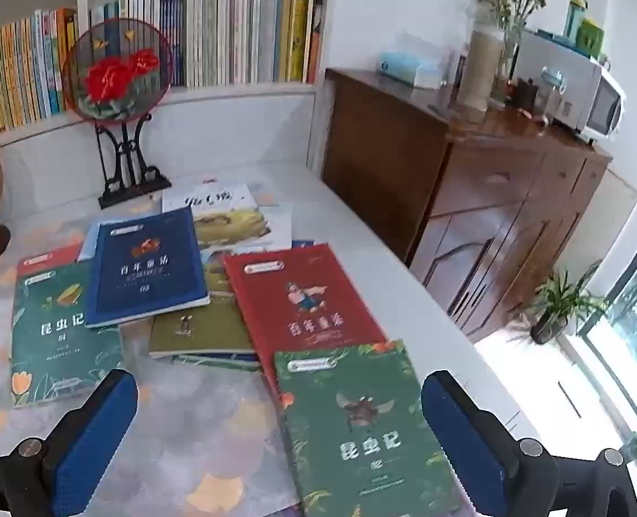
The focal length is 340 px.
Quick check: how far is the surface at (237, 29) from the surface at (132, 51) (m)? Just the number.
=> 0.235
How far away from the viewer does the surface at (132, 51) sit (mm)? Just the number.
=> 446
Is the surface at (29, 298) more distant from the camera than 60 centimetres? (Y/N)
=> N.
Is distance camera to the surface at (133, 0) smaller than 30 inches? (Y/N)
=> Y.
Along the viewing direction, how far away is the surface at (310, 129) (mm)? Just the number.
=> 779
